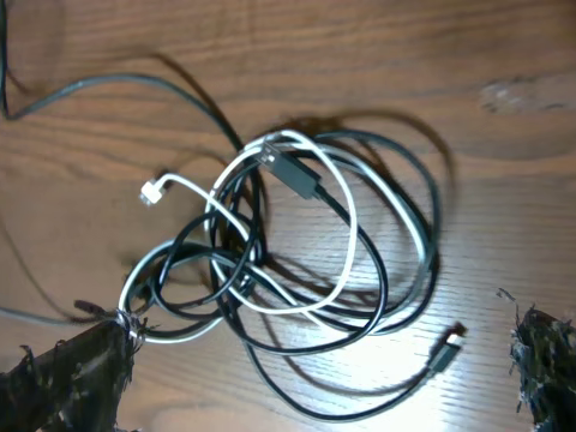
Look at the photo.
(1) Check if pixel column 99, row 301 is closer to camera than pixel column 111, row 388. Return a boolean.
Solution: false
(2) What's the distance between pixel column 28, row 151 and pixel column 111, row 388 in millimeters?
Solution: 317 mm
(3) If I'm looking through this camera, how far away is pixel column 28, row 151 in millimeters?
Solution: 338 mm
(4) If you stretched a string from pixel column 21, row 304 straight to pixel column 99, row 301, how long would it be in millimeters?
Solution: 112 mm
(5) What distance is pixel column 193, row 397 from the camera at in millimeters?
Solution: 322 mm
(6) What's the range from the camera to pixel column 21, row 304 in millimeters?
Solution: 395 mm
